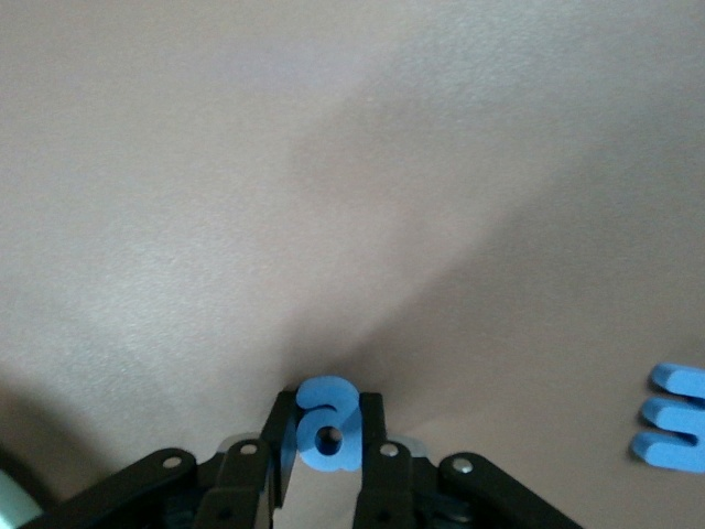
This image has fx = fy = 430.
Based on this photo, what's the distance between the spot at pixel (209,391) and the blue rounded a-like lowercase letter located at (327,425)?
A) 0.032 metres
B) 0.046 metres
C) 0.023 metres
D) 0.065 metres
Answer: B)
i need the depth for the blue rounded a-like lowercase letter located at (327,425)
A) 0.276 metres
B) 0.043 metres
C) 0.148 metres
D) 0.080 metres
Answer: C)
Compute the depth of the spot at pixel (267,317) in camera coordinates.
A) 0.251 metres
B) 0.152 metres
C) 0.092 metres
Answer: B)
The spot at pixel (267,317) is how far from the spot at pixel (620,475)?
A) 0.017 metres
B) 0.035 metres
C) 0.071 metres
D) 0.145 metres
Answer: D)
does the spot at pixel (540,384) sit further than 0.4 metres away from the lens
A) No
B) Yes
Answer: A)
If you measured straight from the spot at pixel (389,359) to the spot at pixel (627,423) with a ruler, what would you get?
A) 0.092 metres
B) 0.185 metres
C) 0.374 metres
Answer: A)
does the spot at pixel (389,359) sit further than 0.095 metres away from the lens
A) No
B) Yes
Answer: B)
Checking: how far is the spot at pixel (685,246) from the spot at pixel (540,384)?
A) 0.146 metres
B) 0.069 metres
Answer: B)
